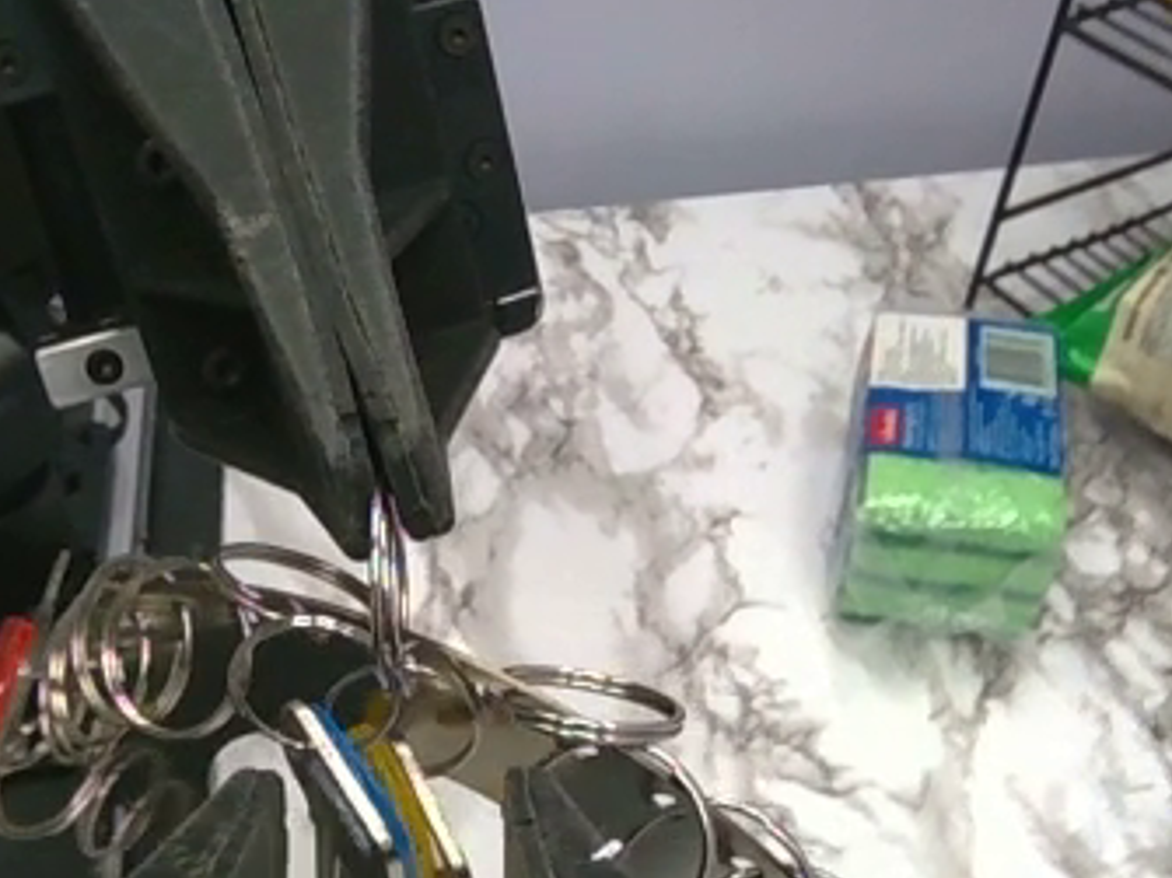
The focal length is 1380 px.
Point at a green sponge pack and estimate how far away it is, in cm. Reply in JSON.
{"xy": [953, 508], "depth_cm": 49.7}
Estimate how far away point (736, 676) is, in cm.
53.0
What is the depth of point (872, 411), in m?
0.532
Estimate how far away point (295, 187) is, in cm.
15.4
